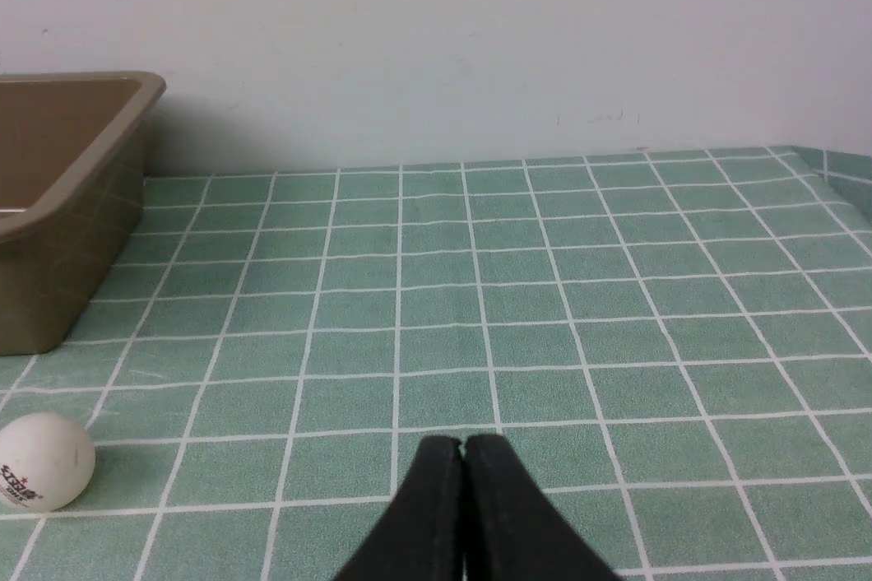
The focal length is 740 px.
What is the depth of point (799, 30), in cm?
54.5
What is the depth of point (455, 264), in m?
0.466
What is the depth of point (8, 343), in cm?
39.4
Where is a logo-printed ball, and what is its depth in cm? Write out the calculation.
Pixel: (40, 461)
Opposite edges: (3, 427), (75, 498)
Size in the image = sqrt((75 - 3)**2 + (498 - 427)**2) = 101 px
Real size ~ 4.0 cm
Depth = focal length * real size / size in the image = 740 * 4.0 / 101 = 29.3 cm
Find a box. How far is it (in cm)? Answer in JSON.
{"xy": [20, 228], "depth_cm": 33.3}
